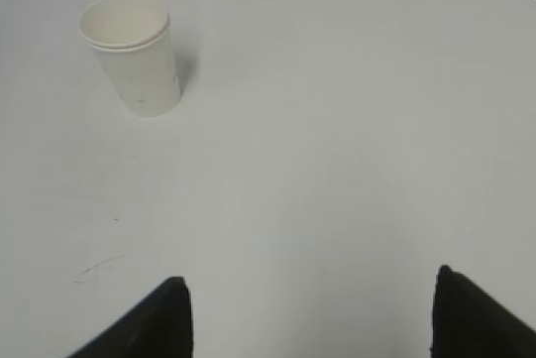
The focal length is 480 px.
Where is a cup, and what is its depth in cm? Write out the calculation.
Pixel: (135, 56)
Edges: (105, 72), (170, 33)
Size in pixels = √((170 − 105)² + (72 − 33)²) = 76 px
Real size ≈ 6.2 cm
Depth = focal length × real size / size in pixels = 480 × 6.2 / 76 = 39.2 cm
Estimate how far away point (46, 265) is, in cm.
36.7
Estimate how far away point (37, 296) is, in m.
0.353
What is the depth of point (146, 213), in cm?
39.3
